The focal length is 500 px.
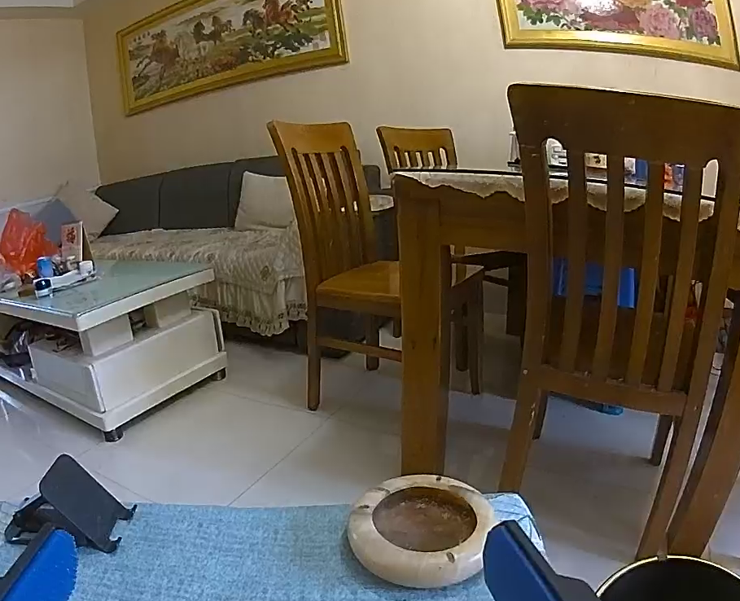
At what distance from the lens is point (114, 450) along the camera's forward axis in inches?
53.72

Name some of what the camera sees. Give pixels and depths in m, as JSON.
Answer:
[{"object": "black folding phone stand", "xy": [74, 505], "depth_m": 0.387}, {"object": "round stone ashtray", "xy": [420, 529], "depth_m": 0.433}, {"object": "blue floral cloth", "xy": [253, 590], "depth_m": 0.366}, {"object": "dining table", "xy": [558, 221], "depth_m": 0.871}]

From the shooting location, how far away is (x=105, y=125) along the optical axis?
11.197 ft

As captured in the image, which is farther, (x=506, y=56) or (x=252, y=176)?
(x=252, y=176)

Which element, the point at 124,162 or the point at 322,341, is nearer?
the point at 322,341

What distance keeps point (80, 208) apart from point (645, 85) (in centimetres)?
365.3

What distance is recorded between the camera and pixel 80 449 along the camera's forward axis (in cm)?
136.2

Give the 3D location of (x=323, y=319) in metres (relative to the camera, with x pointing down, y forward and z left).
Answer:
(0.061, 1.584, 0.147)

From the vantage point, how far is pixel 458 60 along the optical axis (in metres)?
2.319

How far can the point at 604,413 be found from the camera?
1563 mm

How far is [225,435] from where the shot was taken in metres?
1.471

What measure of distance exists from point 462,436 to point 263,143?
7.268 ft

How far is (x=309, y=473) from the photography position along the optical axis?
1.286 meters

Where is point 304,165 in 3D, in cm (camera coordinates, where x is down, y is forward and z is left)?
(-41.4, 147.6, 18.5)

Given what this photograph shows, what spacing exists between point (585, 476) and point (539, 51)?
1.928 metres

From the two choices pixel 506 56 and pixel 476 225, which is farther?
pixel 506 56

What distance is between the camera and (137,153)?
3360 millimetres

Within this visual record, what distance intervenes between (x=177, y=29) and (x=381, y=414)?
2918mm
